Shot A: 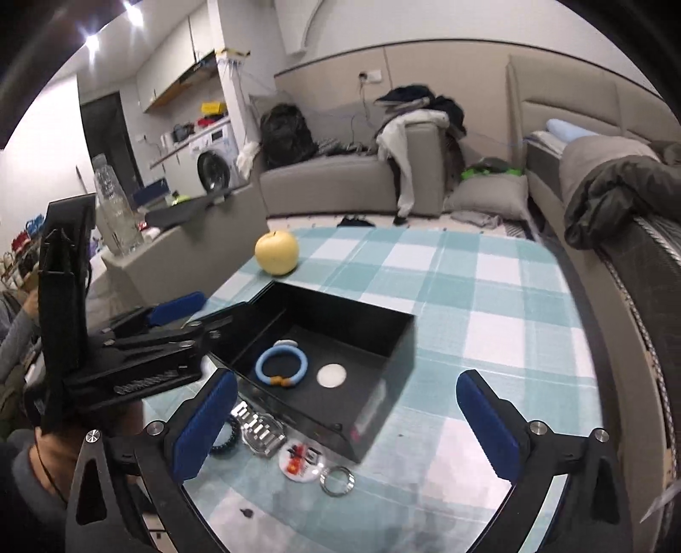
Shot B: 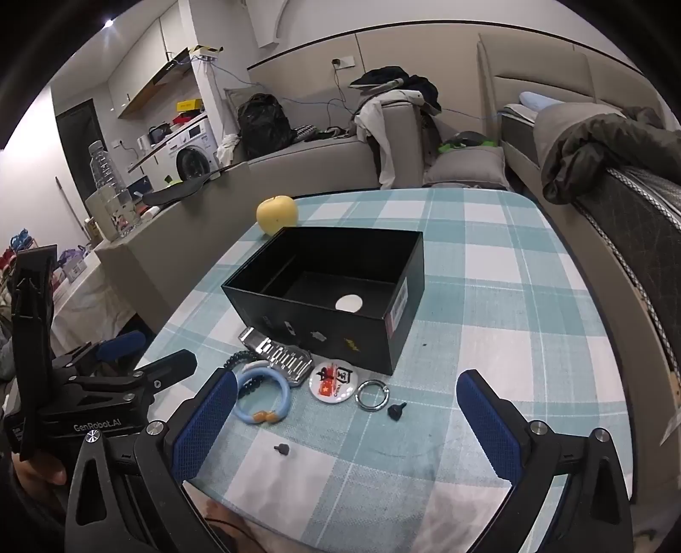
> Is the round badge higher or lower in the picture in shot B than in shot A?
higher
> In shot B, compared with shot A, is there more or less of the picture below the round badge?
more
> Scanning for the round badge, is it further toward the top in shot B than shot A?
yes
